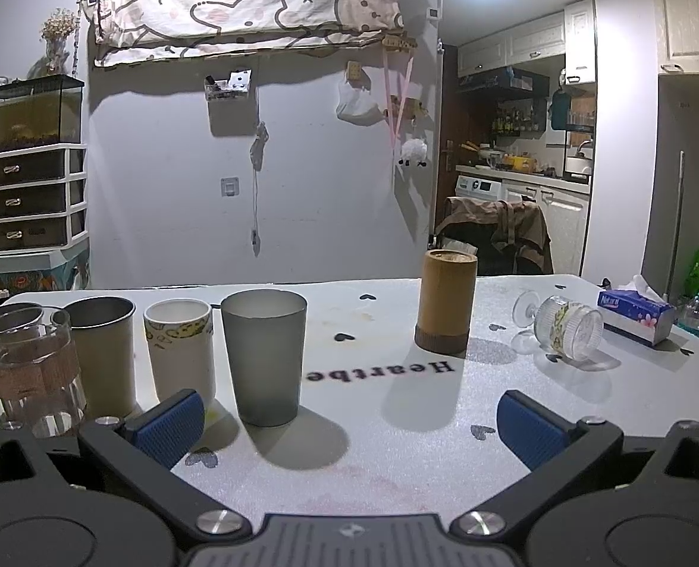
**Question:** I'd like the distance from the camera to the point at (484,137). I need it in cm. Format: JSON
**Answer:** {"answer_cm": 349.2}

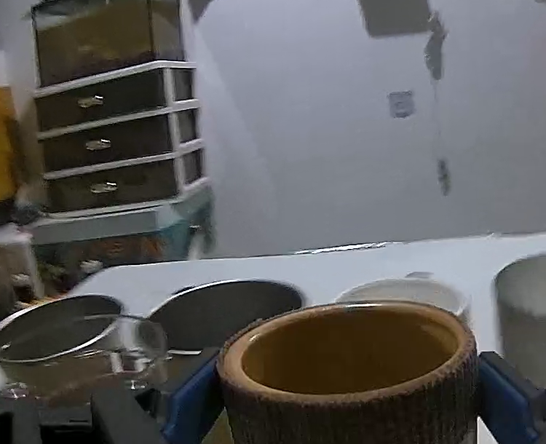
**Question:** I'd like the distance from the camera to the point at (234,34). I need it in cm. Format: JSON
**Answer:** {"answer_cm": 118.1}

